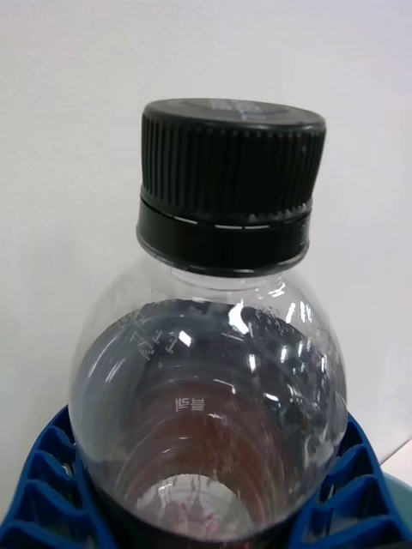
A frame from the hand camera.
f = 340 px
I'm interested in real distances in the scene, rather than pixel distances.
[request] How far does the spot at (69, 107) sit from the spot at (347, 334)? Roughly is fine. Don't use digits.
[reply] Thirty-five centimetres
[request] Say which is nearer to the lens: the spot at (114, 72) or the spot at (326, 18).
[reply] The spot at (114, 72)
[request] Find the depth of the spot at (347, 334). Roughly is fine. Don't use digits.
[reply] Thirty-eight centimetres
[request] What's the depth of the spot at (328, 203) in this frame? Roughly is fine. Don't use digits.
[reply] Thirty centimetres
